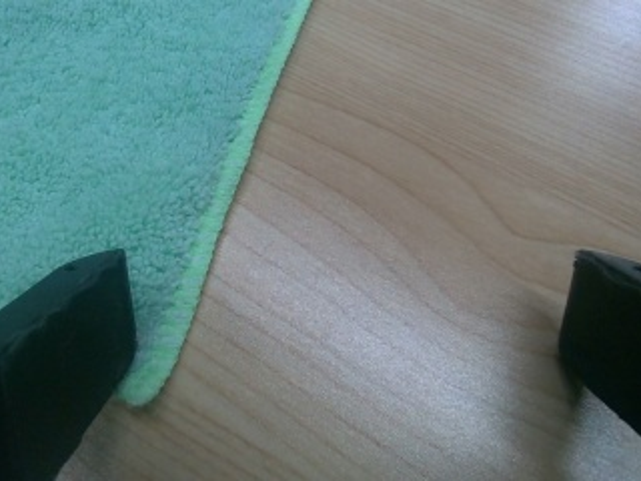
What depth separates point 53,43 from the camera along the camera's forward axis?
5.40 inches

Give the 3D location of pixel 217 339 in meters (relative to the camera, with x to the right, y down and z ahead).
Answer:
(-0.023, 0.023, 0.098)

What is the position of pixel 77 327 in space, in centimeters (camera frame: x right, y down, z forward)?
(-3.8, 1.4, 6.6)

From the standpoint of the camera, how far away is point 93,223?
110 mm

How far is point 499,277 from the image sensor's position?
106 mm

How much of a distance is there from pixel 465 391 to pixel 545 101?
0.089 metres

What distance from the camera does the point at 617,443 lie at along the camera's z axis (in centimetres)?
9.0

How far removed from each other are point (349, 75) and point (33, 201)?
96 mm

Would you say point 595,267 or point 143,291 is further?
point 143,291

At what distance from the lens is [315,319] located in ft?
0.330

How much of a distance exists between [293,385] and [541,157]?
9.0cm

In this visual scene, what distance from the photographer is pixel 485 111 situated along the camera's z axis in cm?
12.8

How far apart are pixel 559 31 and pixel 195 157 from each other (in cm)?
12.4

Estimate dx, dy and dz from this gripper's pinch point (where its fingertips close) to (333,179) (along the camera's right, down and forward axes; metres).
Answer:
(-0.002, -0.023, 0.005)

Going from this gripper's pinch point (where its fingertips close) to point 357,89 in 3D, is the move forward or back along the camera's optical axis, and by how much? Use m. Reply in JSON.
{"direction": "forward", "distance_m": 0.019}

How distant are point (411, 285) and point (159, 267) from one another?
0.061 meters

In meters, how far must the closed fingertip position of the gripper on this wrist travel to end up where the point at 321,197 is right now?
0.019

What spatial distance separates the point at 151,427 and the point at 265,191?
6.2cm

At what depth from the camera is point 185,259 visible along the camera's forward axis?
0.348 feet

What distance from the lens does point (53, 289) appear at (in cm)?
6.7

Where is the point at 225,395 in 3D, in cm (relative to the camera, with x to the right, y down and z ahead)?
(-2.1, 3.4, 9.3)

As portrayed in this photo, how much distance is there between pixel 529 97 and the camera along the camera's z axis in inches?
5.14

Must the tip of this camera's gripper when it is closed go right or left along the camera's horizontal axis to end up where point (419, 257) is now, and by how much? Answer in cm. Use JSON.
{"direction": "right", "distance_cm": 1.9}

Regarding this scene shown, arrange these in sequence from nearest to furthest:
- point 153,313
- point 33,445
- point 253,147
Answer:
point 33,445 → point 153,313 → point 253,147

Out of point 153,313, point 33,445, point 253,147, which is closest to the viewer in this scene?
point 33,445

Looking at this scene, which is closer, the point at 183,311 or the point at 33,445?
the point at 33,445

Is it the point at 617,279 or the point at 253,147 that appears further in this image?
the point at 253,147
